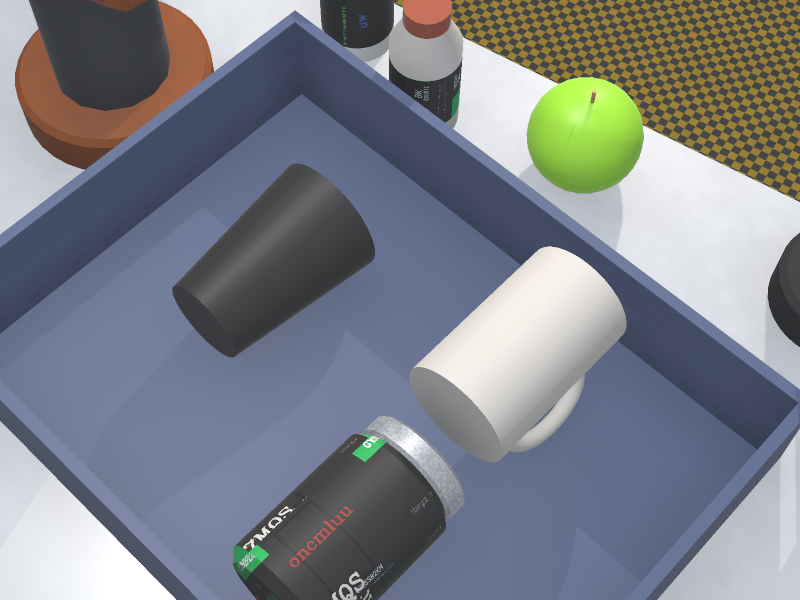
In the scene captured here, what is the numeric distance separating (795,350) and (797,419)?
4.53 inches

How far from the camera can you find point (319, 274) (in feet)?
2.477

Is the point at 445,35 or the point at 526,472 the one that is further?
the point at 445,35

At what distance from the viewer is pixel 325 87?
85.3cm

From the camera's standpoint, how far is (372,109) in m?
0.825

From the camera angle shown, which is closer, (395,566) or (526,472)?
(395,566)

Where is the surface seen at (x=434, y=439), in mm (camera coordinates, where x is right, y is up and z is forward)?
(20, -82, 759)

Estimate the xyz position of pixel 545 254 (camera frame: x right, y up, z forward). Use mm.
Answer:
(81, 25, 718)

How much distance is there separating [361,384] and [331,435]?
37 mm

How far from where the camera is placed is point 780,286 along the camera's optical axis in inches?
30.78

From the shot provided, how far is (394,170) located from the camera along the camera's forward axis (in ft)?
2.804

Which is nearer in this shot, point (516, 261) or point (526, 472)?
point (526, 472)

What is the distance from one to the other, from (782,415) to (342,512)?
249mm

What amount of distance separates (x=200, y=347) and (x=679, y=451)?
292mm

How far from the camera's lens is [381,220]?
835 mm

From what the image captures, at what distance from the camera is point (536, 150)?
2.684 ft

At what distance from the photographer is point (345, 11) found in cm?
86.1
